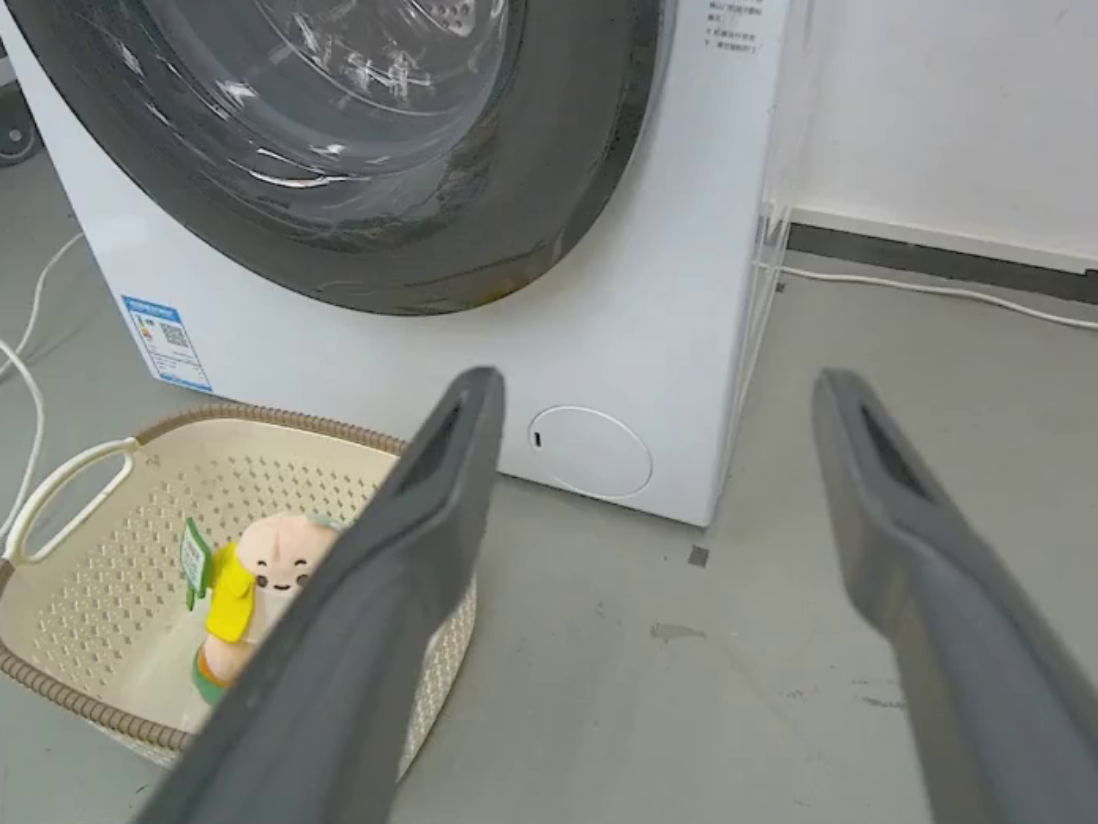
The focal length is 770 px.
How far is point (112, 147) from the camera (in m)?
0.575
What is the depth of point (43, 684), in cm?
43.7
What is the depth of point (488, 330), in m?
0.614
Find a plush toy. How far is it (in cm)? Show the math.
Location: (265, 564)
Edges: (197, 654), (300, 514)
Size in the image = sqrt((300 - 197)^2 + (654 - 514)^2) = 174 px
Physical size ≈ 11.9 cm
Depth = focal length * physical size / size in the image = 770 * 11.9 / 174 = 52.7 cm
